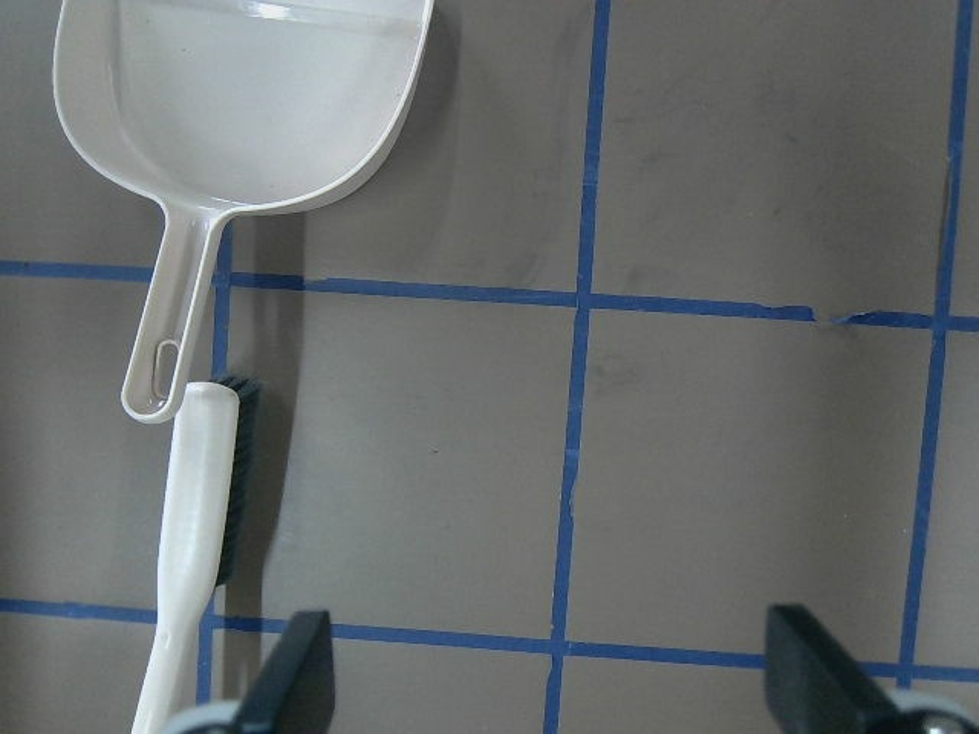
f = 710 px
The gripper tips — how far from the handle at pixel [169, 332] in inches?
13.1

